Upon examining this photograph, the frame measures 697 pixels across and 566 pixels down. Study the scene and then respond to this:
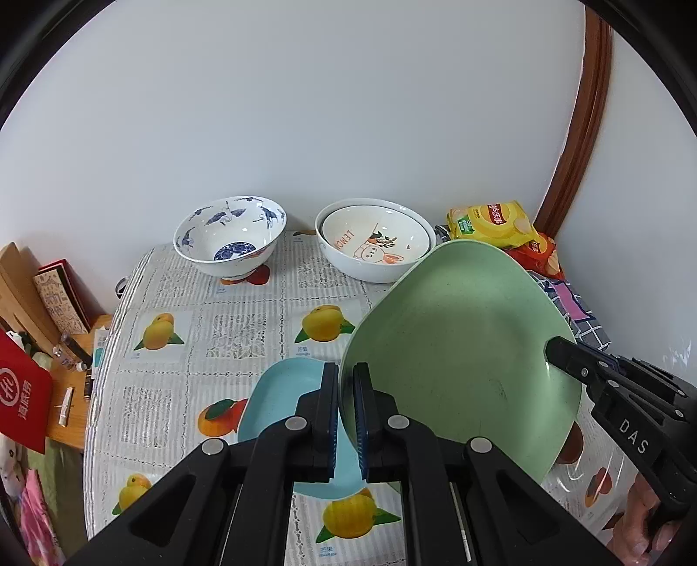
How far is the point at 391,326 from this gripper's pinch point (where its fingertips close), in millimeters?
35

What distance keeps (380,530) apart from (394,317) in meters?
0.228

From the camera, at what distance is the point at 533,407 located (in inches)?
5.23

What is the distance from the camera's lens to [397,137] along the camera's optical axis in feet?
1.333

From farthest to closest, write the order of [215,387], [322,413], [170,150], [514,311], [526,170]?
[526,170], [170,150], [215,387], [514,311], [322,413]

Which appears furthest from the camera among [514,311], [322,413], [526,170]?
[526,170]

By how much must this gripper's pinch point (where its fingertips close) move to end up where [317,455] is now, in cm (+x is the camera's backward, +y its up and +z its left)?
(6.2, -0.9, 0.7)

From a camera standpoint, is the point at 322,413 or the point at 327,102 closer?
the point at 322,413

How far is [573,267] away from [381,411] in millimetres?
745

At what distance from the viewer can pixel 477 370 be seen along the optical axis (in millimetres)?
143

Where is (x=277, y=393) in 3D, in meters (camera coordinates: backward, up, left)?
(-0.274, -0.098, 0.073)

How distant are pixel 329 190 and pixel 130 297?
410 mm

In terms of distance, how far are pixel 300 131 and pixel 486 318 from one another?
1.318ft

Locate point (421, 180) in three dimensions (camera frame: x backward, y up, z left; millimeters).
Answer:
(-478, 242, -153)

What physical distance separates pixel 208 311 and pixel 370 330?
0.310m

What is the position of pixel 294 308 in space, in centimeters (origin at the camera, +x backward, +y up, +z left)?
(-37.1, -0.8, 7.0)

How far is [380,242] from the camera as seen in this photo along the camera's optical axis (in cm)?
47.2

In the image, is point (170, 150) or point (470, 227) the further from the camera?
point (470, 227)

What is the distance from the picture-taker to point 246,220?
43.7 cm

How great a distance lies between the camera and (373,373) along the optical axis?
0.433 feet

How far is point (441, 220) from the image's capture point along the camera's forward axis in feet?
1.815

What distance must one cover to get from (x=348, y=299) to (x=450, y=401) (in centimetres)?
26.8

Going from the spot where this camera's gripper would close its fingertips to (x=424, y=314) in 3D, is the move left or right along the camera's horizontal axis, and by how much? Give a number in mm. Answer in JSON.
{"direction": "right", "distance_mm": 46}

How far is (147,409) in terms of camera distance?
24.7cm

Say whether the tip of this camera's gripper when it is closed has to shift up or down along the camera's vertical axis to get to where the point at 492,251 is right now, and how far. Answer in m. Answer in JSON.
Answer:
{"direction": "up", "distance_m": 0.066}

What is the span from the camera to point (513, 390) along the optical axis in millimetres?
139

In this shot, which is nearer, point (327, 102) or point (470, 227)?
point (327, 102)
